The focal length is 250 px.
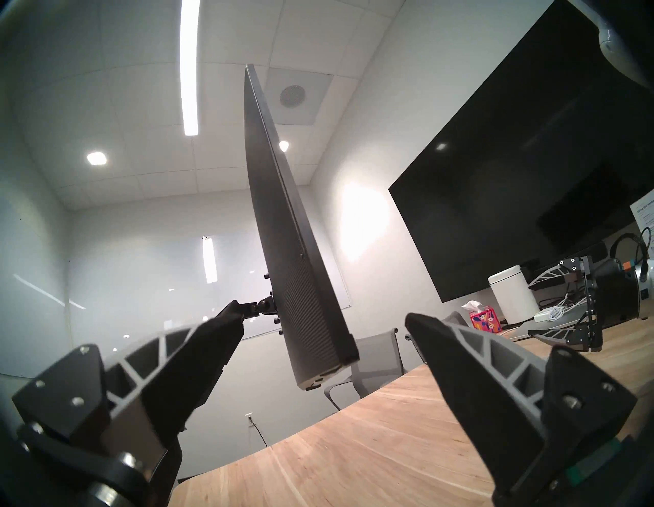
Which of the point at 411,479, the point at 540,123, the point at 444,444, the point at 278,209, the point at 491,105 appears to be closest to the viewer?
the point at 278,209

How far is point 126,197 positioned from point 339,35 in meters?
2.70

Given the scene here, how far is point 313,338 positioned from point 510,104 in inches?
57.28

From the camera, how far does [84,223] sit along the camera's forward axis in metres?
2.30

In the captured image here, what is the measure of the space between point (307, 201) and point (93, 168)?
8.088ft

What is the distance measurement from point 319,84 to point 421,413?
2463mm

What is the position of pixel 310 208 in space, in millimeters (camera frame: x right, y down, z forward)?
(-195, -599, 3411)

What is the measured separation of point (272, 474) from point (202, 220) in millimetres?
2777

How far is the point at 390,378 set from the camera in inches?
61.12

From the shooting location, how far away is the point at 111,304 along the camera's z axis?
2143mm

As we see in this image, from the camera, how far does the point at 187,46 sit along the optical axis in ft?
4.39

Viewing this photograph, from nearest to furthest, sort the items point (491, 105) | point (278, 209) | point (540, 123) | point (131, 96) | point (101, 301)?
point (278, 209)
point (540, 123)
point (491, 105)
point (131, 96)
point (101, 301)

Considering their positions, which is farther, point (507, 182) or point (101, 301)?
point (101, 301)

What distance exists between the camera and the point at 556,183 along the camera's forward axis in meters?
0.92

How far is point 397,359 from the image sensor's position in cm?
151.9

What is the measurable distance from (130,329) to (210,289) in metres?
0.86

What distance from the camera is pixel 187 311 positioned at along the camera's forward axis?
2400mm

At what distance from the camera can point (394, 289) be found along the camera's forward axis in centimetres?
229.6

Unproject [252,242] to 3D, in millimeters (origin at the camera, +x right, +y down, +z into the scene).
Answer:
(-859, -112, 2927)

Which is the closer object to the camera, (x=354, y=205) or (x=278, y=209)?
(x=278, y=209)

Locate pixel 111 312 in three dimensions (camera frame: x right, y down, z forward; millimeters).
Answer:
(-2087, 588, 2114)

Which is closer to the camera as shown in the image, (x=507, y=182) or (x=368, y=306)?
(x=507, y=182)

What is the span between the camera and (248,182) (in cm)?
306.2
